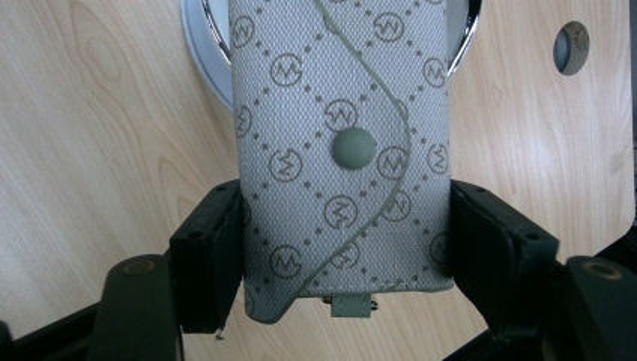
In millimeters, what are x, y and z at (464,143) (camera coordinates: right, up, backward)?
(133, 33, -294)

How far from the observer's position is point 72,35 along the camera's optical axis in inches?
7.23

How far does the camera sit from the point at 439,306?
0.323 meters

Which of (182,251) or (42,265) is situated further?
(42,265)

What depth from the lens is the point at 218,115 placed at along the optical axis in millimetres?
219

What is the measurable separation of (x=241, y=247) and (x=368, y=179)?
3.7 centimetres

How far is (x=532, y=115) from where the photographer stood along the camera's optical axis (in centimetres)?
31.6

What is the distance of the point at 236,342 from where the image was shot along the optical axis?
0.838 ft

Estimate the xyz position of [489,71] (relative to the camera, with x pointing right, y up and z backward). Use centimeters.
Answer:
(15.1, 9.6, -28.7)

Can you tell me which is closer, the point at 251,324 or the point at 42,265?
the point at 42,265

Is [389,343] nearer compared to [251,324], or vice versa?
[251,324]

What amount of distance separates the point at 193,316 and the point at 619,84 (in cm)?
47.1

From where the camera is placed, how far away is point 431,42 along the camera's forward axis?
0.261 ft

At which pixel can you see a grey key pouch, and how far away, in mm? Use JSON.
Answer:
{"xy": [341, 151], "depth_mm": 77}

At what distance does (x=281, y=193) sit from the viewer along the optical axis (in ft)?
0.259

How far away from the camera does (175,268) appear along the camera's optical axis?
0.067 m

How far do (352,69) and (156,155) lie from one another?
0.175 meters

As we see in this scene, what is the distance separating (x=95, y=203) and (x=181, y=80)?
0.310ft
